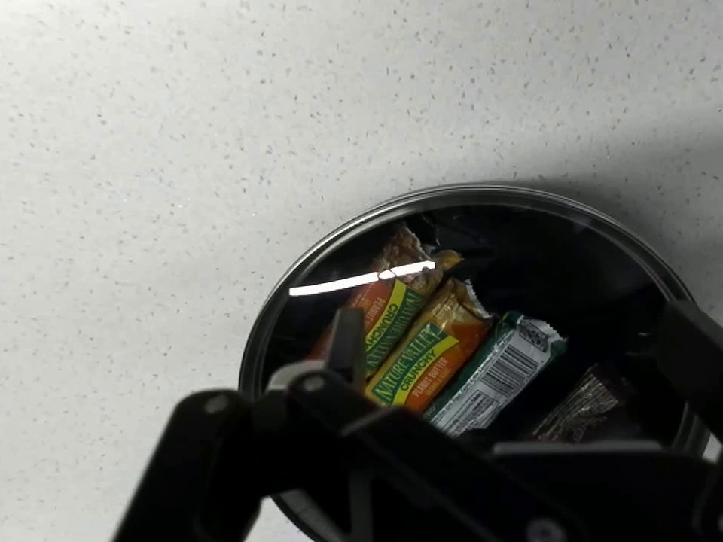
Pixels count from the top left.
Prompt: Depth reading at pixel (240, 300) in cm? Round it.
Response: About 38 cm from the camera.

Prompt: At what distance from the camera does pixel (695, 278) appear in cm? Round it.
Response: Approximately 34 cm.

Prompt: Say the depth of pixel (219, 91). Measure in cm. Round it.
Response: About 33 cm.

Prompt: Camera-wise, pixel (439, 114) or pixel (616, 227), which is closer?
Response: Closer: pixel (616, 227)

